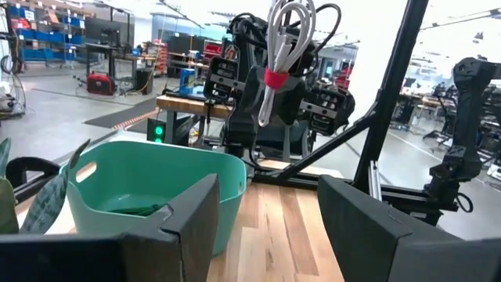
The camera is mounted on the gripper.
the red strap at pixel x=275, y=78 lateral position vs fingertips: 1.7 cm right
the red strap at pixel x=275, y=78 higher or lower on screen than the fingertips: higher
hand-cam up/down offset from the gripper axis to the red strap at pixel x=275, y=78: 2.4 cm up
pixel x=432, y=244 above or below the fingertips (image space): below
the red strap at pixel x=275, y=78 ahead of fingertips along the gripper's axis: 20.9 cm
